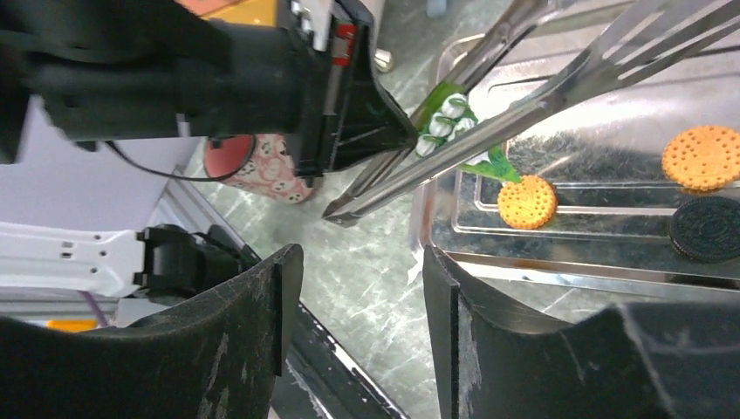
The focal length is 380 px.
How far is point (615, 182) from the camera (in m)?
0.308
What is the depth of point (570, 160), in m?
0.332
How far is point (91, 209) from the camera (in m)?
0.638
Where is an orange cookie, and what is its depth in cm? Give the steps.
Pixel: (528, 201)
Endpoints: (500, 214), (554, 192)
Span in pixels = √((554 − 500)² + (214 − 192)²) = 58 px
Actual span ≈ 4.9 cm
Depth = focal length × actual span ÷ span in pixels = 380 × 4.9 ÷ 58 = 32.1 cm
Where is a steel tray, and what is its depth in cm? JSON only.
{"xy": [599, 249], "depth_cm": 30.4}
